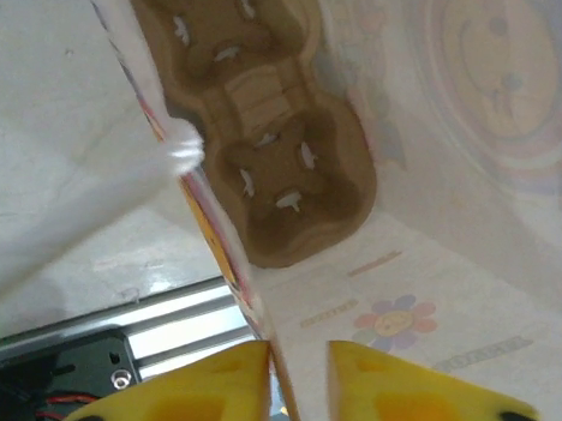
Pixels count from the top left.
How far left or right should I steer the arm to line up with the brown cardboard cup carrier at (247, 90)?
For the brown cardboard cup carrier at (247, 90): 2.8 cm to the left.

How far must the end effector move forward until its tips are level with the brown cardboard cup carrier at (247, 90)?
21.3 cm forward.

